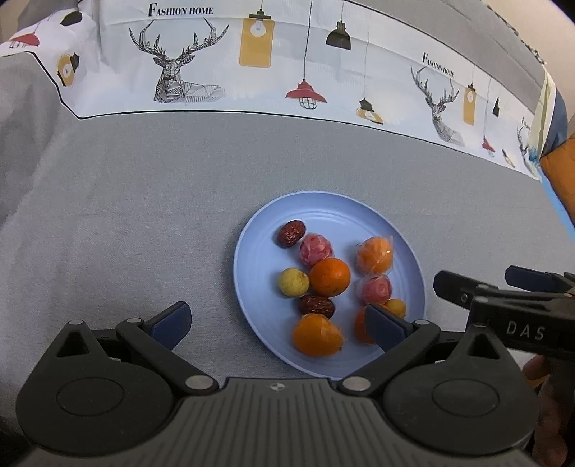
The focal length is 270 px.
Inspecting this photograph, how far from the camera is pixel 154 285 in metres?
0.223

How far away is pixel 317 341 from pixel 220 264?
11.5 centimetres

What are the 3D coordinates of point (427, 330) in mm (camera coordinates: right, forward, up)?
(54, 83, -33)

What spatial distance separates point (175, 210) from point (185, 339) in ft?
0.457

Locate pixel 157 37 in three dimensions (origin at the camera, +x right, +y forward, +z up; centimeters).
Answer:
(-23.4, 36.0, 38.7)

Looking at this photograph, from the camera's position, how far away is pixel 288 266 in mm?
260

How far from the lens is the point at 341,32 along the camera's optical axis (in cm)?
42.0

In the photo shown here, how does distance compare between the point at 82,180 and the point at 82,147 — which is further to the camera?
the point at 82,147

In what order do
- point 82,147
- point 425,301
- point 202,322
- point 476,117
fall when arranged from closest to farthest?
point 202,322 → point 425,301 → point 82,147 → point 476,117

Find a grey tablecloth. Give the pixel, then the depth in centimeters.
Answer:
[125, 215], 25.4 centimeters

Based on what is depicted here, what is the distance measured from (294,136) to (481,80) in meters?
0.684

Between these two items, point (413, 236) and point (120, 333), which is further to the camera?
point (413, 236)

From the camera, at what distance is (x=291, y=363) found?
188 mm

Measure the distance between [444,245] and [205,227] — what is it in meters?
0.323

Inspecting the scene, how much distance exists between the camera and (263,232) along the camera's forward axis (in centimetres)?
26.8

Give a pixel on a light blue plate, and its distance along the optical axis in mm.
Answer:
[259,230], 263 mm

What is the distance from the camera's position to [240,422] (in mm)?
46

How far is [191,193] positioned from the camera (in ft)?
0.953

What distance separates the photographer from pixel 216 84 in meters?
0.416
